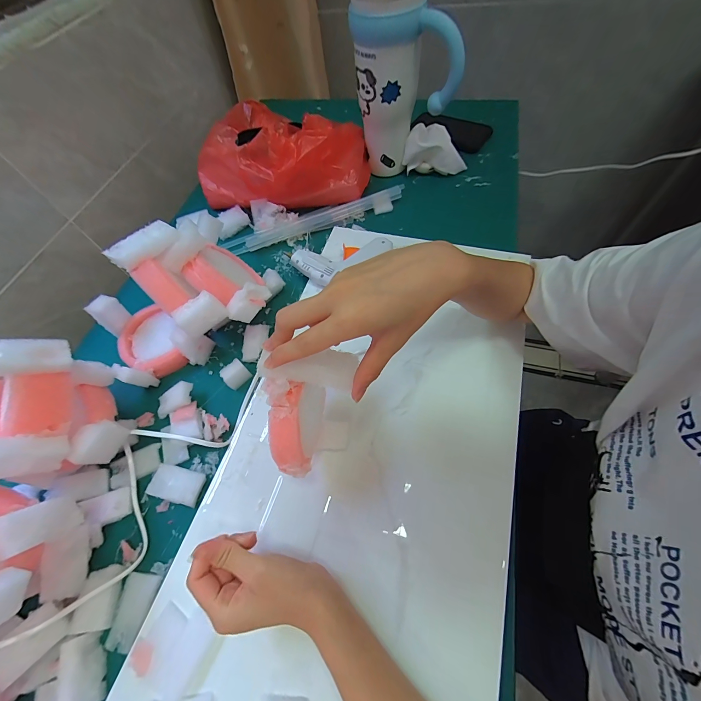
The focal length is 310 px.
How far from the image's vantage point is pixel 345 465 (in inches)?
12.86

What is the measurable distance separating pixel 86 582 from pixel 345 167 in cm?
60.7

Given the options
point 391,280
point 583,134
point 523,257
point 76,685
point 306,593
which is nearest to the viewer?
point 391,280

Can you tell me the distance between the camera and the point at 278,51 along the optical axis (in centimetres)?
73.8

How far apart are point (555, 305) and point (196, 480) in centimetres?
40.4

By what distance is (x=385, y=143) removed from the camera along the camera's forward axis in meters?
0.508

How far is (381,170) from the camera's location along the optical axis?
1.818 ft

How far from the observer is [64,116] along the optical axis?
1.572ft

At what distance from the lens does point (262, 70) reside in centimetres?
77.9

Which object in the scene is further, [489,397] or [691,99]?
[691,99]

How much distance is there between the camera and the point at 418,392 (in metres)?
0.353

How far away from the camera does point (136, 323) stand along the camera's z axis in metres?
0.424

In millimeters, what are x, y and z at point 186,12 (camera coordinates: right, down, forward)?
(-335, -690, 627)

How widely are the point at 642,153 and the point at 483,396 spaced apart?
43.65 inches

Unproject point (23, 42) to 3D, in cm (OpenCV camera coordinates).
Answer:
(-44.9, -42.2, 42.1)

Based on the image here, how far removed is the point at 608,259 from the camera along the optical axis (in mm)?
259

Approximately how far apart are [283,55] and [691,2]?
0.955m

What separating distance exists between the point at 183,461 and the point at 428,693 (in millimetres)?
306

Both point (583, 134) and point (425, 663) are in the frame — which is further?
point (583, 134)

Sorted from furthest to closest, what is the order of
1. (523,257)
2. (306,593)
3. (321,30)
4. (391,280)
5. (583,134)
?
(583,134) → (321,30) → (523,257) → (306,593) → (391,280)

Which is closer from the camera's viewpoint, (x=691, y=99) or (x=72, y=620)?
(x=72, y=620)

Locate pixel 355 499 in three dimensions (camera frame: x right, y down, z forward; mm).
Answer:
(5, 151, 311)

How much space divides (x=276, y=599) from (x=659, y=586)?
265mm
